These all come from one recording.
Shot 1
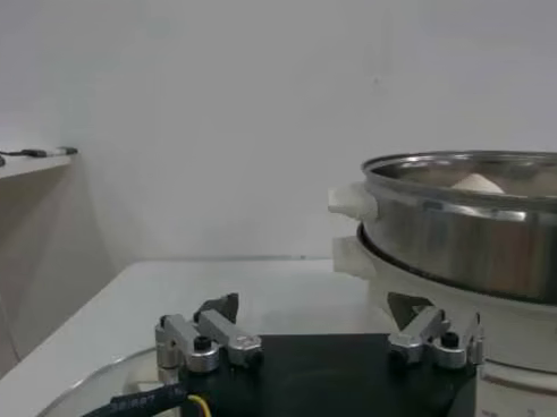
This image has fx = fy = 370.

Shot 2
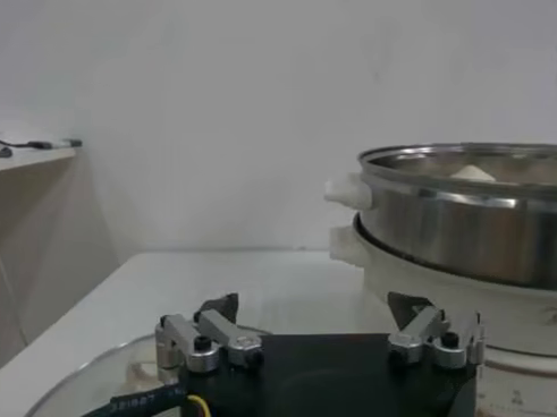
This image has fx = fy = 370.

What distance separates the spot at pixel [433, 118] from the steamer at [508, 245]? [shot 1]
45.4 cm
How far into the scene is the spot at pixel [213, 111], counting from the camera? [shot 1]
66.7 cm
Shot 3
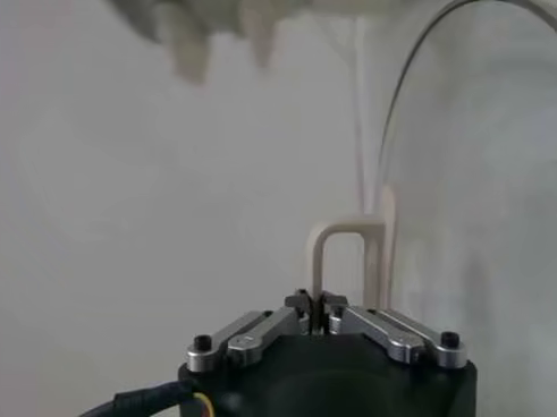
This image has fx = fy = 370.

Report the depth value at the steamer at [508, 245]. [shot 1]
24.2 cm
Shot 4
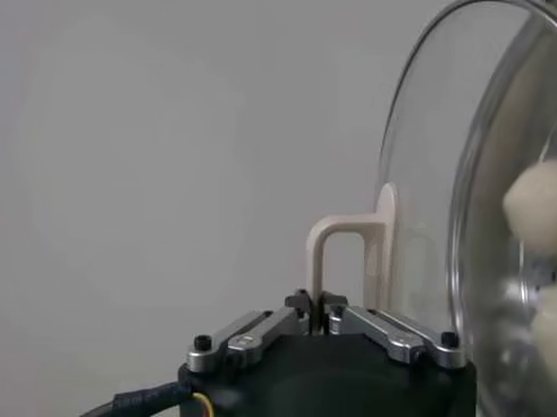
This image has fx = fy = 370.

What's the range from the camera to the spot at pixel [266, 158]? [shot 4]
55.5 cm
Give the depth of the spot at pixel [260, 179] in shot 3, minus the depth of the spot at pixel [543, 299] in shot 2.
34.9 cm
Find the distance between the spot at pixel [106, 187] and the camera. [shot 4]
57.8 cm
